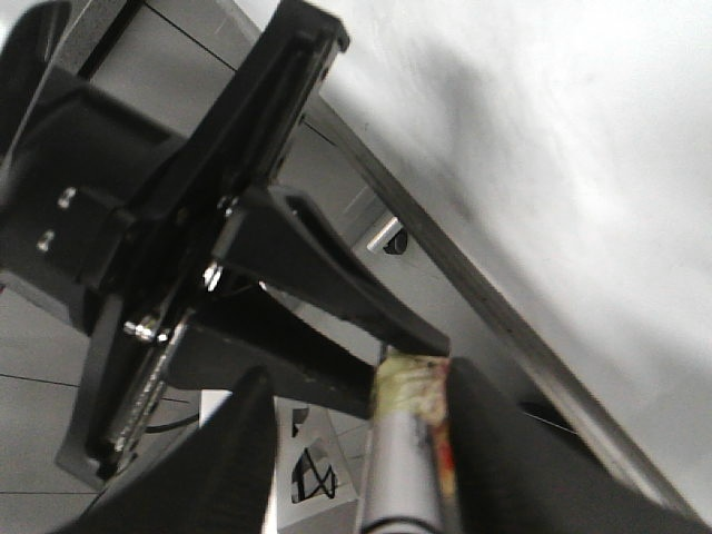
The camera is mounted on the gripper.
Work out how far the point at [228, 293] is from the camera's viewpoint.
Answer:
0.173 metres
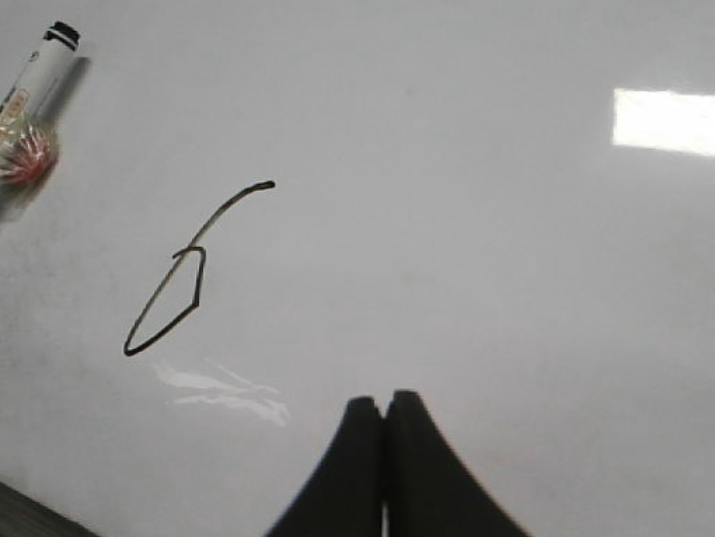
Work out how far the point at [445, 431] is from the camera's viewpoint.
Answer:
0.232 metres
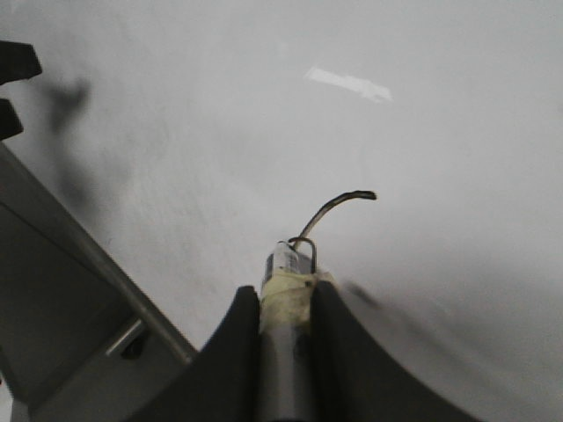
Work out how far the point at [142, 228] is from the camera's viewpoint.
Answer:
0.323 metres
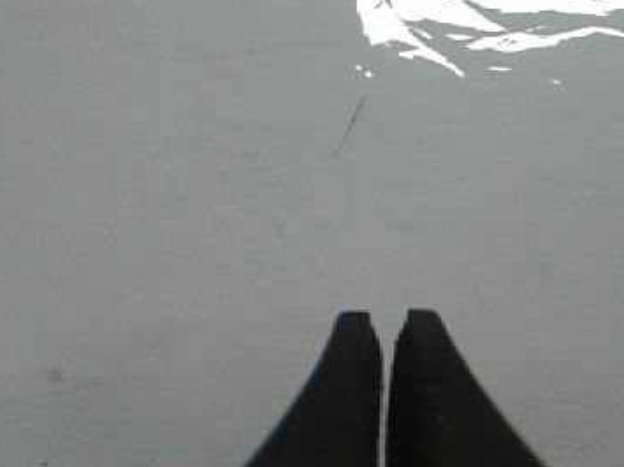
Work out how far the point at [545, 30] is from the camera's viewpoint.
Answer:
0.218 metres
